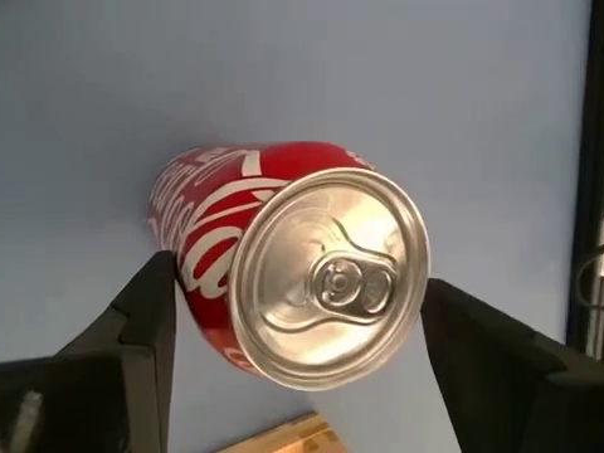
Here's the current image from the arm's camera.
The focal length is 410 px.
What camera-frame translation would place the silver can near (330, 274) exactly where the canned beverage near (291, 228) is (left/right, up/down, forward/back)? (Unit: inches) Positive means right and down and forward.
(-0.4, -0.4, -0.1)
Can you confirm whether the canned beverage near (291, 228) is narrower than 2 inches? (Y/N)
N.
